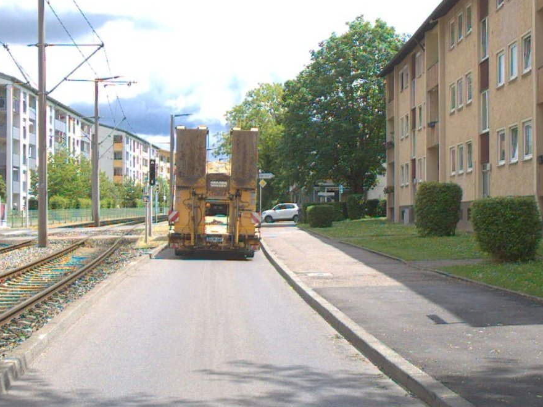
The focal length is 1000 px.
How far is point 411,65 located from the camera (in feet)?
191

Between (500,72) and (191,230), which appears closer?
(191,230)

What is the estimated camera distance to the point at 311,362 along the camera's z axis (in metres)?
9.56

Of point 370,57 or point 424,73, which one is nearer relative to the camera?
point 424,73

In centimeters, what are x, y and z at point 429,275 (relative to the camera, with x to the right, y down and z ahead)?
(296, 129, 1887)

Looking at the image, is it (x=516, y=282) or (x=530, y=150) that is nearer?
(x=516, y=282)

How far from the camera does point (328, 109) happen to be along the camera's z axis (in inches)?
2699

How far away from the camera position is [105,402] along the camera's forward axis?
24.5ft

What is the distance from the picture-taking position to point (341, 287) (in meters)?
16.8

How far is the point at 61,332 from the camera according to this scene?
10.9 meters

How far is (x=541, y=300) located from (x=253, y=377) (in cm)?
629

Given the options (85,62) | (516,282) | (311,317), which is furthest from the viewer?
(85,62)

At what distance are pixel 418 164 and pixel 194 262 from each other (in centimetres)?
3149

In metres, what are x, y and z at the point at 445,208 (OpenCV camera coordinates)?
(5.84, 0.15, 33.79)

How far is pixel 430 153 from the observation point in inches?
2025

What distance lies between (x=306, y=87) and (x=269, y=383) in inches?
2494

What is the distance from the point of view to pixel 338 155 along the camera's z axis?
69.5 m

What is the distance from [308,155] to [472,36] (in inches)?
1280

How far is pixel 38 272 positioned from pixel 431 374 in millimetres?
16596

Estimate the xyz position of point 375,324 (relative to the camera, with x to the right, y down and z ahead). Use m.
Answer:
(1.21, 1.34, 11.75)

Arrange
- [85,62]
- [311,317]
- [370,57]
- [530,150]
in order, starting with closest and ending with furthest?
[311,317] < [530,150] < [85,62] < [370,57]

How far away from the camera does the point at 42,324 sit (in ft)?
38.7

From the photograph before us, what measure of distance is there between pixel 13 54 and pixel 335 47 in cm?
3727
